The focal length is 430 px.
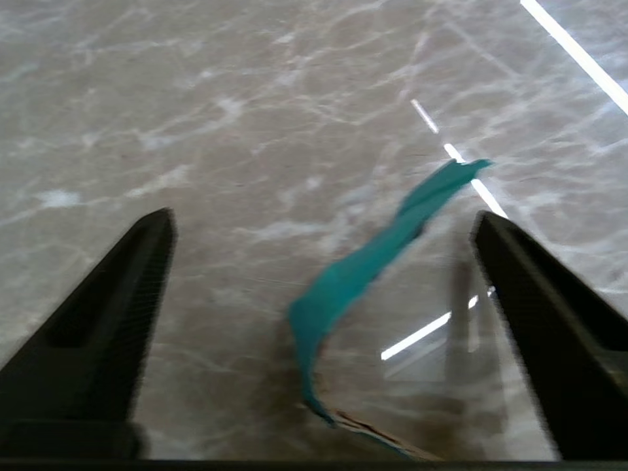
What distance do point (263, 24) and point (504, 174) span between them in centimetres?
12.2

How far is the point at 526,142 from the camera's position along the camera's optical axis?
0.555 feet

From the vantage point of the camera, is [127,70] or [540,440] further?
[127,70]

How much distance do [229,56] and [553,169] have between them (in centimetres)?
14.1

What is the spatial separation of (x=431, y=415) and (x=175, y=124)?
0.494 feet

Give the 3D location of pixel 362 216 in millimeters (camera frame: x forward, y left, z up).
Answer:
(165, -18, 7)

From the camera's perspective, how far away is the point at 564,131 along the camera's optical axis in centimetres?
16.9

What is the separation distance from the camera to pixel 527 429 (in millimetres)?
139

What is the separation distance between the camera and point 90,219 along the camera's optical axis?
0.549 ft

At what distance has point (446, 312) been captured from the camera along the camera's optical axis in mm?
152

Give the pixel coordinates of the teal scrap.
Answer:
(367,275)

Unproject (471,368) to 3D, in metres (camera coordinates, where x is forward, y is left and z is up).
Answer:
(0.145, -0.053, -0.045)

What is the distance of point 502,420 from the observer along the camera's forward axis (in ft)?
0.460

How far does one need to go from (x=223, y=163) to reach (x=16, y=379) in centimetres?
12.1

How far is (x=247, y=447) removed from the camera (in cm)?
13.8

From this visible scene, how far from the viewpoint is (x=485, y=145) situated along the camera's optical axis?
17.0cm
